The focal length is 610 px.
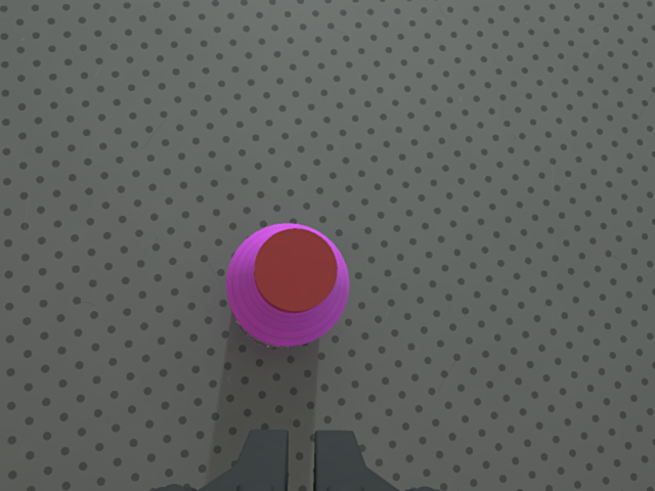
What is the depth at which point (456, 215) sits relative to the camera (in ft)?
1.303

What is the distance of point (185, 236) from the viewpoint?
1.226 ft

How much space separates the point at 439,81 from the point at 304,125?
97 millimetres

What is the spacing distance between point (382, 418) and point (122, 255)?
0.184m

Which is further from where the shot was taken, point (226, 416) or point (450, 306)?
point (450, 306)

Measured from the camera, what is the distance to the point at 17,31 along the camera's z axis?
0.383 metres

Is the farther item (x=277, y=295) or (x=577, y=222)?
(x=577, y=222)

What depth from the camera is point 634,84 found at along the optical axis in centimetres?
42.9

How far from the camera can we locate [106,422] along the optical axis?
350mm

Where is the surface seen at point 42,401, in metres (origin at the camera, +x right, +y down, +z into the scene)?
(-0.162, 0.089, 0.348)

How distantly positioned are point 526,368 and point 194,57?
28.9 cm

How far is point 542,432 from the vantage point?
380mm

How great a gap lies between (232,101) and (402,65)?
4.56 inches

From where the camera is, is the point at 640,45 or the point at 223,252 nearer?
the point at 223,252

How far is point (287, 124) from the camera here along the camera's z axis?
0.394m

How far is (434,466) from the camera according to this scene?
368 mm

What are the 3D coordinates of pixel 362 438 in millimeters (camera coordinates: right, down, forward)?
(21, 115, 366)

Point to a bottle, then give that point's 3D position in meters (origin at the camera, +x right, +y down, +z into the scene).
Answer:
(287, 285), at (-0.014, 0.014, 0.218)
